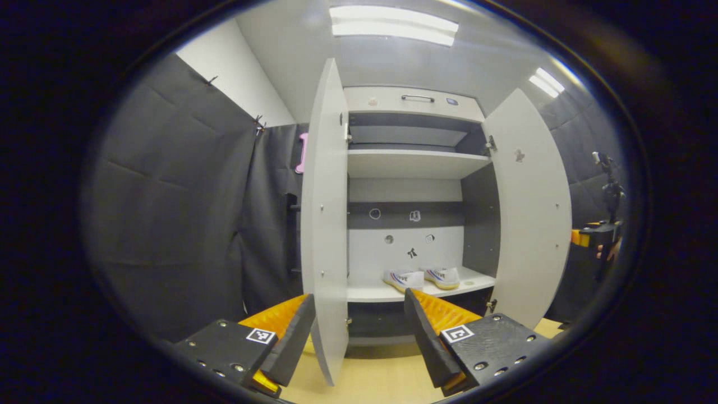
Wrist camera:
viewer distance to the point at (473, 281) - 17.8 in
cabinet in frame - yes
